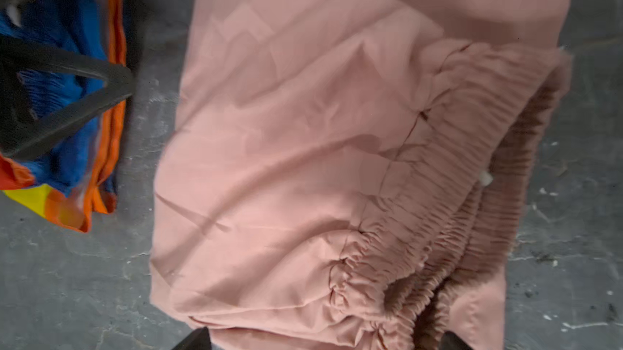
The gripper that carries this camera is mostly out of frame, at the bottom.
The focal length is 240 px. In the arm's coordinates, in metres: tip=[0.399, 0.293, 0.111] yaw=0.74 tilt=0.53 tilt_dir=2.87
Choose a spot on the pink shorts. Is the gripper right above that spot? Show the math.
Pink shorts: pixel (293, 174)
Going straight down, the gripper lands at: (345, 301)
Offset right in the image: about -0.036 m
Offset up in the image: about 0.066 m
Image right, in the arm's axes = (cos(yaw), sin(yaw)) = (cos(0.74), sin(0.74)) = (0.738, 0.674)
Image up, in the arm's axes = (-sin(yaw), cos(yaw)) = (-0.674, 0.738)
Move = offset right * image right + offset up * image up = -0.036 * (0.738, 0.674) + 0.066 * (-0.674, 0.738) = (-0.071, 0.024) m
New position = tip + move = (0.399, 0.293) + (-0.071, 0.024) = (0.328, 0.317) m
Distance to move = sqrt((-0.071)^2 + 0.024^2) = 0.075 m
Lined up (within 0.02 m)? 0.075 >= 0.02, so no
